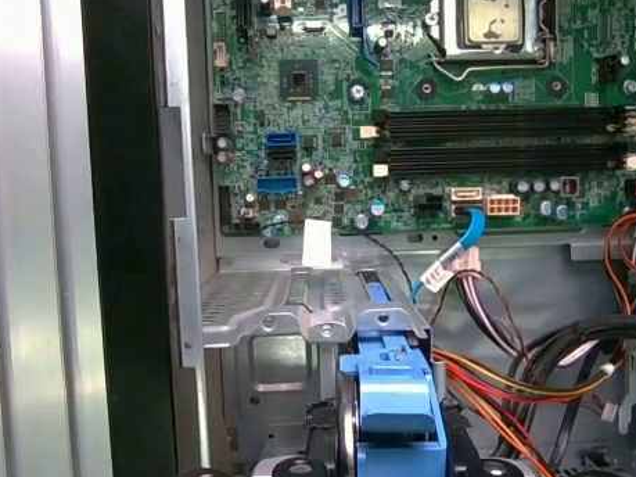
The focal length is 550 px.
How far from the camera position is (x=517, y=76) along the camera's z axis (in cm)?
30.3

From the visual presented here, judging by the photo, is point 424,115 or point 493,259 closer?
point 424,115

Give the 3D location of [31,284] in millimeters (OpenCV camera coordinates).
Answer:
(-170, 27, 334)

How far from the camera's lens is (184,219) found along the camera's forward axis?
0.162 m

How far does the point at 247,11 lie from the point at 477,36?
127 millimetres

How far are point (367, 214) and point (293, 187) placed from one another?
45 mm

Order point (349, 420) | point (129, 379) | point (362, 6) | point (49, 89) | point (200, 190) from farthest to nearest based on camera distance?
point (49, 89) > point (362, 6) > point (200, 190) > point (129, 379) > point (349, 420)

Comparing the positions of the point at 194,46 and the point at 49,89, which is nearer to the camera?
the point at 194,46

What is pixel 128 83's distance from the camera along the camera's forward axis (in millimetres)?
151

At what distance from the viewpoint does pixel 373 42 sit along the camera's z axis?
30.2 cm

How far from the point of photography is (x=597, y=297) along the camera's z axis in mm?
328

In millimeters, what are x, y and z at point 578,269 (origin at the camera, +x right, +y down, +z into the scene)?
(159, 19, 326)

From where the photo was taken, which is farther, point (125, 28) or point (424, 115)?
point (424, 115)

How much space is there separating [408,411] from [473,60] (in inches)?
9.22

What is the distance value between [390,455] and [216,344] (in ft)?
0.234

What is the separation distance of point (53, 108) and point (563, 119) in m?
0.294

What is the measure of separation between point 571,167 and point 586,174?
0.044 feet

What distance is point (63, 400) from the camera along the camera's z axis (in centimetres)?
34.1

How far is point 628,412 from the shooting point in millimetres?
279

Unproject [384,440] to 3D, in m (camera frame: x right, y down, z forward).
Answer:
(0.016, 0.047, 0.129)

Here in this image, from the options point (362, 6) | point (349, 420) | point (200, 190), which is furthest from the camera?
point (362, 6)

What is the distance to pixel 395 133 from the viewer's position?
0.301 metres

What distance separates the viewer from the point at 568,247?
32.3 centimetres
